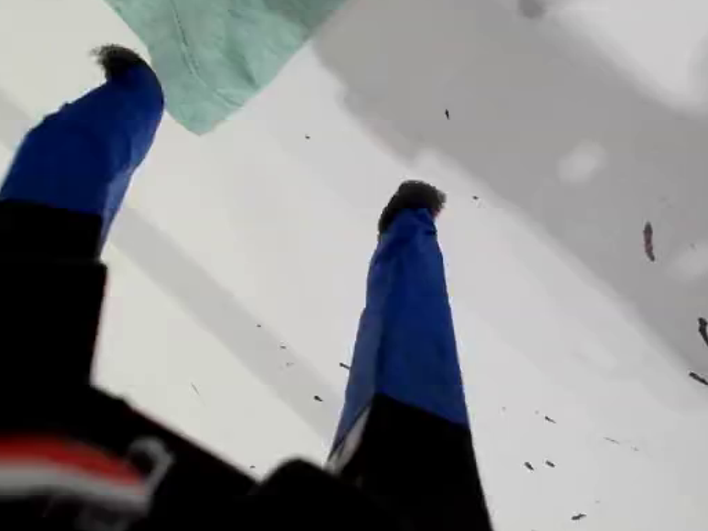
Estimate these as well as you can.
> How far would I have to move to get from point 480,59 to point 694,378 in a straight line in inches?
4.2 inches
> Camera distance of point 518,31 in inches?
6.2 inches
> Can you tell how much farther the camera is from point 503,271 than from point 480,59 in inches?
1.3 inches
